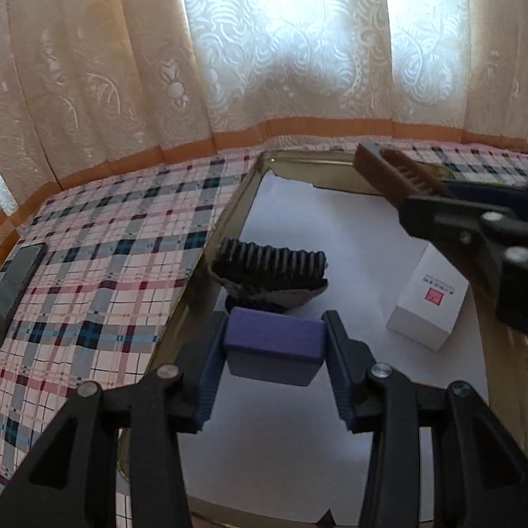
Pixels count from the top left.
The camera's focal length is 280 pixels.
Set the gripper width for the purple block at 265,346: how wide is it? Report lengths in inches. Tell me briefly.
Edge to edge, the purple block at 265,346 spans 1.5 inches.
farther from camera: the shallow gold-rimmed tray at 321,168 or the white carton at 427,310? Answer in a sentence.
Of the shallow gold-rimmed tray at 321,168 and the white carton at 427,310, the one farther from the camera is the shallow gold-rimmed tray.
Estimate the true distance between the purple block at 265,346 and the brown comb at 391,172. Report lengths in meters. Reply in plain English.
Straight-line distance, the purple block at 265,346 to the brown comb at 391,172: 0.095 meters.
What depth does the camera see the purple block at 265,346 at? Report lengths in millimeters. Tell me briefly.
The purple block at 265,346 sits 97 millimeters from the camera.
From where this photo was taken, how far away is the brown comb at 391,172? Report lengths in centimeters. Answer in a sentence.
The brown comb at 391,172 is at a depth of 12.0 centimeters.
